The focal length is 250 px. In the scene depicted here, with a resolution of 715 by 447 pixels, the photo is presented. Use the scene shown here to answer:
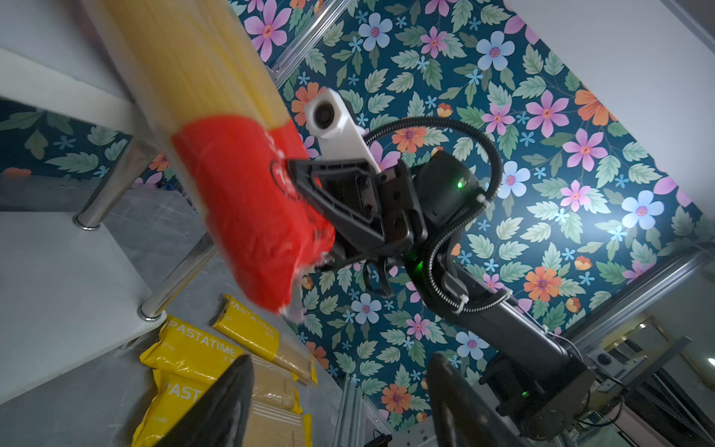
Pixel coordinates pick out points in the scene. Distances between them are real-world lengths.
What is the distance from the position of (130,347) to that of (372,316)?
54.9 centimetres

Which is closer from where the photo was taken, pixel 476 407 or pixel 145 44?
pixel 476 407

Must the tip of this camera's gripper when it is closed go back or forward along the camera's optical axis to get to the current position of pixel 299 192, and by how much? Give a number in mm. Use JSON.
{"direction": "forward", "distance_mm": 46}

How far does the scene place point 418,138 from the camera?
66.1 centimetres

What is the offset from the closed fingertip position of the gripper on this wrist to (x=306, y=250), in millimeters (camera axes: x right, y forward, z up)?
(-18, 32, 39)

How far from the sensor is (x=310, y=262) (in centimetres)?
13.4

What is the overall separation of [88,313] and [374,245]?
1.173 feet

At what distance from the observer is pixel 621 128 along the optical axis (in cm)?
58.7

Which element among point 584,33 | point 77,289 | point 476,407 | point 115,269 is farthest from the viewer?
point 584,33

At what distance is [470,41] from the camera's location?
24.49 inches

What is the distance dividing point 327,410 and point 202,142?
0.653 meters

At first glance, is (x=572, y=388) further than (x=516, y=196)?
No

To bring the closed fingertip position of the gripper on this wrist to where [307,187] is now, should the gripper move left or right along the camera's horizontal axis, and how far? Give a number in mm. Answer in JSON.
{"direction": "left", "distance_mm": 20}

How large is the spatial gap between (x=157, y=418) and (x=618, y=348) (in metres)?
0.942

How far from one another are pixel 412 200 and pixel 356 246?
55mm

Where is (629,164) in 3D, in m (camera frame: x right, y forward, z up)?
(0.680, 0.591, 0.138)

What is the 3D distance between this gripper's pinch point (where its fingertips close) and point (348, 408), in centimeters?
68.8

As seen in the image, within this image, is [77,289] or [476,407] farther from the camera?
[77,289]

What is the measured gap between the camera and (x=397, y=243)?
178 millimetres

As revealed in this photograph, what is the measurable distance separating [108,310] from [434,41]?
822 mm

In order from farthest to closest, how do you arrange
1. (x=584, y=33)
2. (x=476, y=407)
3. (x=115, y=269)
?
1. (x=584, y=33)
2. (x=115, y=269)
3. (x=476, y=407)

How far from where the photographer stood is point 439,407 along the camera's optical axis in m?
0.081

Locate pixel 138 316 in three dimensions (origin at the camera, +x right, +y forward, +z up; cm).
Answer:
(-27.8, 33.9, -11.4)

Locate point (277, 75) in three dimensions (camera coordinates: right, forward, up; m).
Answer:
(-0.179, 0.675, 0.383)

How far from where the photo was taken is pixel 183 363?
38.8cm

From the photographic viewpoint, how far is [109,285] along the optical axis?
0.336 meters

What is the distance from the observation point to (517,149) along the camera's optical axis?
2.049 ft
